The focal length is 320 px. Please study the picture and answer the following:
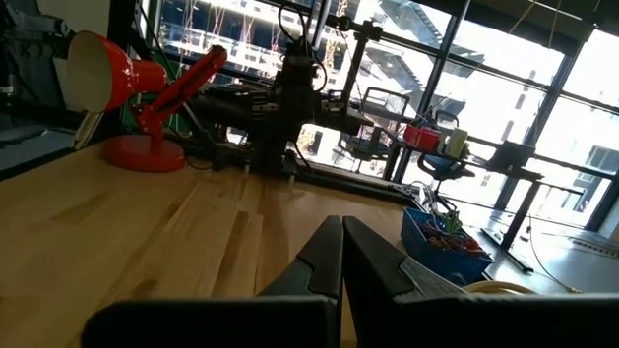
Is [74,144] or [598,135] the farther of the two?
[598,135]

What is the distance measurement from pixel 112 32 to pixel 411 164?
3225 mm

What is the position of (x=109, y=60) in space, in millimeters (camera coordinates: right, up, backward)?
(-299, 170, -477)

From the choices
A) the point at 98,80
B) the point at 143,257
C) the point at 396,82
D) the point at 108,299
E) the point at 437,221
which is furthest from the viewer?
the point at 396,82

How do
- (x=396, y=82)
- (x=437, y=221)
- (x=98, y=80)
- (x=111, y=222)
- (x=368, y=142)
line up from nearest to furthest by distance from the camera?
1. (x=111, y=222)
2. (x=98, y=80)
3. (x=437, y=221)
4. (x=368, y=142)
5. (x=396, y=82)

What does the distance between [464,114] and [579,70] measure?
1370mm

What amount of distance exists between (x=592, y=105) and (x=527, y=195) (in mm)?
1768

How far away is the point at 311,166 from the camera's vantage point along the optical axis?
0.841 meters

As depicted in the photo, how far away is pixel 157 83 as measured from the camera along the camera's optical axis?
23.10 inches

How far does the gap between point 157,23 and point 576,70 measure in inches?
182.21

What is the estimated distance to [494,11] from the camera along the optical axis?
3363mm

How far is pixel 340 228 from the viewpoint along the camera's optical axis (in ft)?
0.305

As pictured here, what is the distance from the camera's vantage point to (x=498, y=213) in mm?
3576

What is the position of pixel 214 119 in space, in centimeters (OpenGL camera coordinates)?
(-32.2, 18.5, -108.2)

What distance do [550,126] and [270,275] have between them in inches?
173.08

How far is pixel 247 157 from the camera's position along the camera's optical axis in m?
0.756

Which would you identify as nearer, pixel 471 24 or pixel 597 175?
pixel 471 24

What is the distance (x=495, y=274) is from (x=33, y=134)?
287.6 cm

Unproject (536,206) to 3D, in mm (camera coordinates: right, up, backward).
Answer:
(2786, -404, -3820)

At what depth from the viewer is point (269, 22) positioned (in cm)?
333.7

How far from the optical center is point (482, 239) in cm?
313.8

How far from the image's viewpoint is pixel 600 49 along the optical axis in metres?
3.450

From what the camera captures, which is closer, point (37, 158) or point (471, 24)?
point (37, 158)
